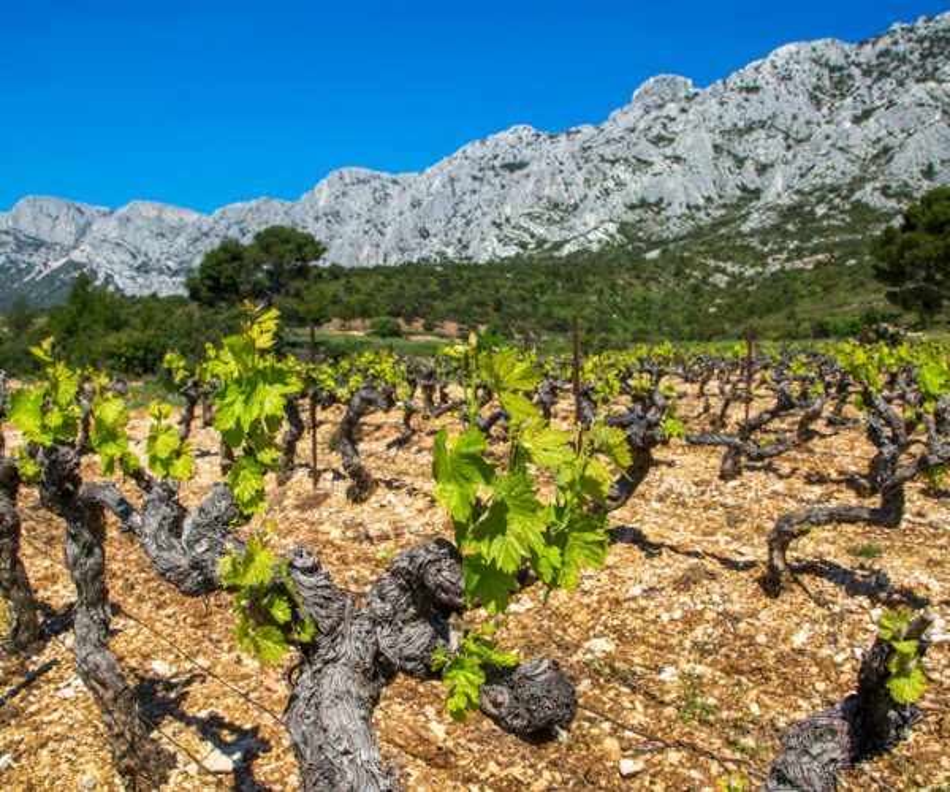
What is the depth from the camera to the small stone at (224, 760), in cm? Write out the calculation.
Edges: (203, 760), (241, 760)
True size across the view ≈ 32.0 cm
Apparent size = 241 − 203 = 38 px
Focal length ≈ 620 px
Distance from the camera = focal length × true size / apparent size = 620 × 32.0 / 38 = 522.1 cm
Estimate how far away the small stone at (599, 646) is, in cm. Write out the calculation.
Edges: (584, 647), (614, 645)
True size across the view ≈ 33.8 cm
Apparent size = √((614 − 584)² + (647 − 645)²) = 30 px
Distance from the camera = focal length × true size / apparent size = 620 × 33.8 / 30 = 698.5 cm
